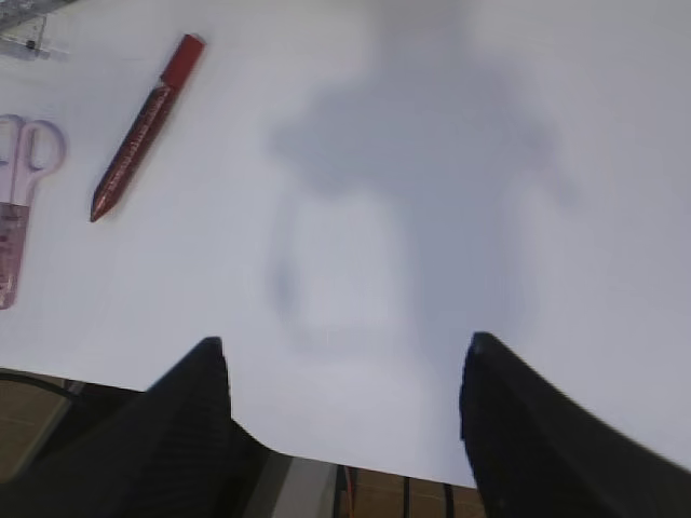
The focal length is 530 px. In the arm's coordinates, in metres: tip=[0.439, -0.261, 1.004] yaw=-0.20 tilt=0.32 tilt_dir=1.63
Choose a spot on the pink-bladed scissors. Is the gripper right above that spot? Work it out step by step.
Pink-bladed scissors: at (23, 167)
Going straight down, the gripper lands at: (365, 240)
Offset right in the image ≈ -0.214 m
Offset up in the image ≈ 0.045 m
Image right, in the arm's axes = (cos(yaw), sin(yaw)) = (cos(-0.20), sin(-0.20)) = (0.980, -0.199)
Image up, in the arm's axes = (-sin(yaw), cos(yaw)) = (0.199, 0.980)
Move = offset right * image right + offset up * image up = -0.214 * (0.980, -0.199) + 0.045 * (0.199, 0.980) = (-0.201, 0.087) m
Target = tip + move = (0.439, -0.261) + (-0.201, 0.087) = (0.238, -0.174) m
Distance to move = sqrt((-0.201)^2 + 0.087^2) = 0.219 m
Lined up (within 0.02 m)? 0.219 >= 0.02, so no
